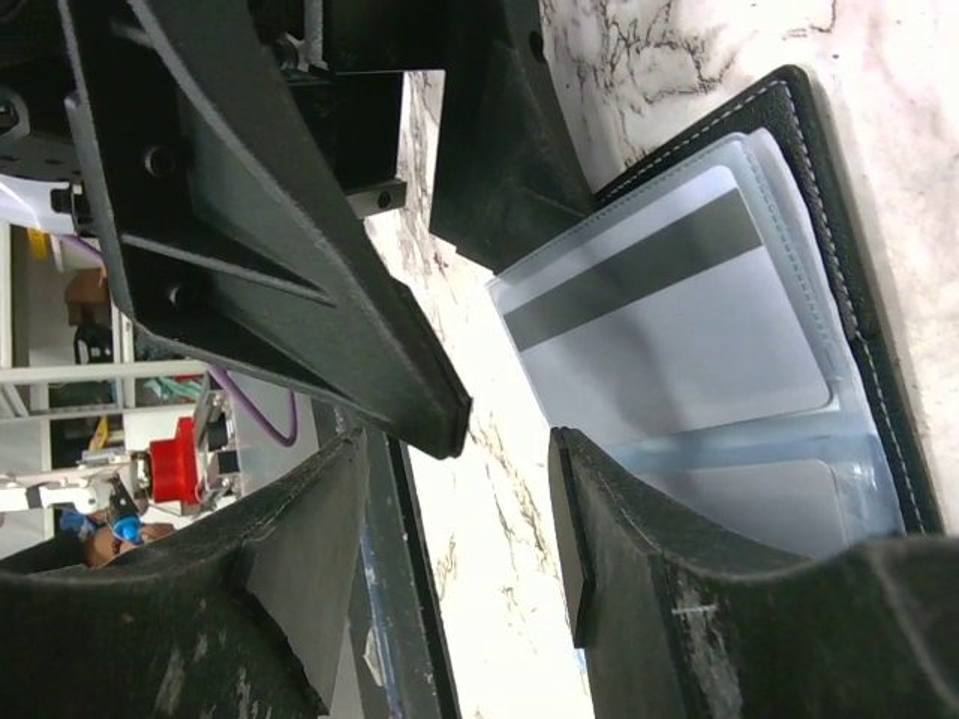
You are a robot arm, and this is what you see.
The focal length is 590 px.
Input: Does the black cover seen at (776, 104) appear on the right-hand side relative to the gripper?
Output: yes
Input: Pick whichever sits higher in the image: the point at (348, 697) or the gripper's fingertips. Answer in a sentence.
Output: The gripper's fingertips are higher in the image.
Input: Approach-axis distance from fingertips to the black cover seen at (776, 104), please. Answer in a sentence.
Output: The forward distance from the fingertips along the tool axis to the black cover seen at (776, 104) is 4.1cm.
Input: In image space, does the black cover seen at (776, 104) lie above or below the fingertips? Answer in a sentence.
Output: The black cover seen at (776, 104) appears above the fingertips in the picture.
